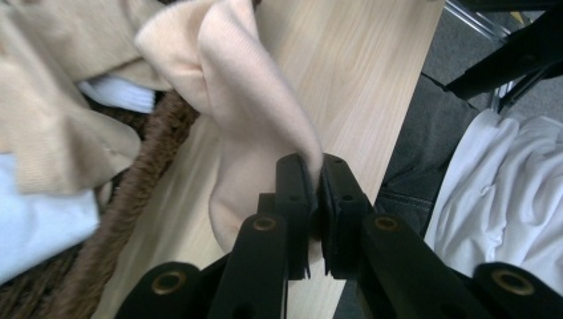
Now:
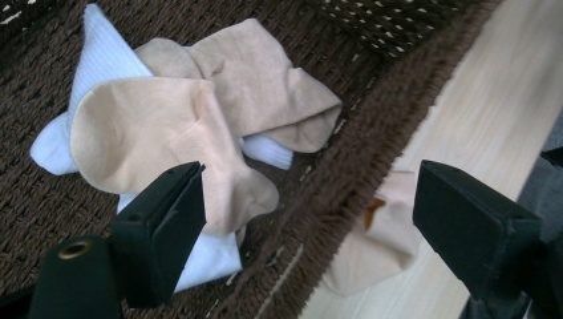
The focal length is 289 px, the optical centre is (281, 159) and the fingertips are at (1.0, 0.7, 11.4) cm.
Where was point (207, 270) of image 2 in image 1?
[59, 236]
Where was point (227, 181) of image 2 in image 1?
[59, 127]
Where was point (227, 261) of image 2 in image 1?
[83, 221]
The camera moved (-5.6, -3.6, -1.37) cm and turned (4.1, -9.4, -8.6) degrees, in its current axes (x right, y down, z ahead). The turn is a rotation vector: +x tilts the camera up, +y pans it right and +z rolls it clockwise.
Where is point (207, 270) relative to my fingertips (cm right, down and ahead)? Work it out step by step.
Same point in image 1: (59, 236)
Lens distortion: small
Without the rotation = (59, 236) rotated by (-4.1, 9.4, 8.6) degrees = (114, 221)
Disparity in x = 114 − 207 = -93 px
Pixels from centre = 114 − 281 = -167 px
Depth = (focal length × move right − pixels from centre × move ahead) ÷ disparity = (289 × (-5.6) − (-167) × (-1.37)) ÷ (-93) = (-1618.4 − 228.79) ÷ (-93) = -1847.19 ÷ (-93) = 19.9 cm
Right of the camera = (x − centre x) × depth ÷ focal length = (207 − 281) × 19.9 ÷ 289 = -5.1 cm
Down from the camera = (y − centre y) × depth ÷ focal length = (270 − 159) × 19.9 ÷ 289 = 7.6 cm
From the fingertips = (right, down, depth) − fingertips = (-5.1, 7.6, 19.9) − (1.0, 0.7, 11.4) = (-6.1, 6.9, 8.5) cm
Between the fingers? no
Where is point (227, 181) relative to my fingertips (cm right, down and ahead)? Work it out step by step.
Same point in image 1: (59, 127)
Lens distortion: small
Without the rotation = (59, 127) rotated by (-4.1, 9.4, 8.6) degrees = (133, 124)
Disparity in x = 133 − 227 = -94 px
Pixels from centre = 133 − 281 = -148 px
Depth = (focal length × move right − pixels from centre × move ahead) ÷ disparity = (289 × (-5.6) − (-148) × (-1.37)) ÷ (-94) = (-1618.4 − 202.76) ÷ (-94) = -1821.16 ÷ (-94) = 19.4 cm
Right of the camera = (x − centre x) × depth ÷ focal length = (227 − 281) × 19.4 ÷ 289 = -3.6 cm
Down from the camera = (y − centre y) × depth ÷ focal length = (181 − 159) × 19.4 ÷ 289 = 1.5 cm
From the fingertips = (right, down, depth) − fingertips = (-3.6, 1.5, 19.4) − (1.0, 0.7, 11.4) = (-4.6, 0.8, 8.0) cm
Between the fingers? no
